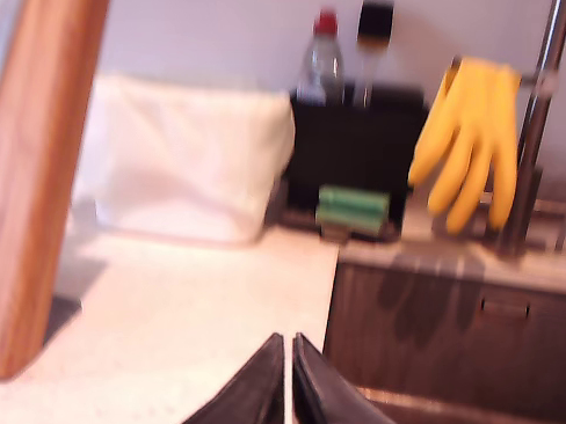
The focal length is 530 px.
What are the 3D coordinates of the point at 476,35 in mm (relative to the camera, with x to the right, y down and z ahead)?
(264, -242, 739)

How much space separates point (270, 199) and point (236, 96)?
7.41 inches

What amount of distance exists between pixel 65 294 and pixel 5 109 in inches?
7.25

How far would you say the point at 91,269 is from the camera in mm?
523

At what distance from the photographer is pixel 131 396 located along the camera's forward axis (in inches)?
13.09

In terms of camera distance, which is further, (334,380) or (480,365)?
(480,365)

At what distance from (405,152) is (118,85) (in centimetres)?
37.0

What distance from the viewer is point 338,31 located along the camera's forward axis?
76.0cm

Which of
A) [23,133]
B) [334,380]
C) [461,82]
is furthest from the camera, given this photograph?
[461,82]

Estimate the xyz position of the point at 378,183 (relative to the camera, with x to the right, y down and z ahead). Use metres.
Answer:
(0.132, -0.039, 0.732)

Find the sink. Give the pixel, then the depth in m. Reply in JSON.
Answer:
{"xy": [480, 423], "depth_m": 0.745}

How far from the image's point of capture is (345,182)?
74.2 centimetres

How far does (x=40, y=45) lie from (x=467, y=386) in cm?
68.4

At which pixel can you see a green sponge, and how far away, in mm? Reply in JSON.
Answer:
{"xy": [353, 206], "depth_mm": 735}

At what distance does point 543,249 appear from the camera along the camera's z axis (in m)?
0.795

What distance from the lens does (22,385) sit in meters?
0.332

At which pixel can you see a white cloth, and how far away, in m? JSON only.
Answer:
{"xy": [184, 161], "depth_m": 0.594}

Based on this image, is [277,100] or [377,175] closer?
[277,100]

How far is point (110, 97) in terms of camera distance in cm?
56.5

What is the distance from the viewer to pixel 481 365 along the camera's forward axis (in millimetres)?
739
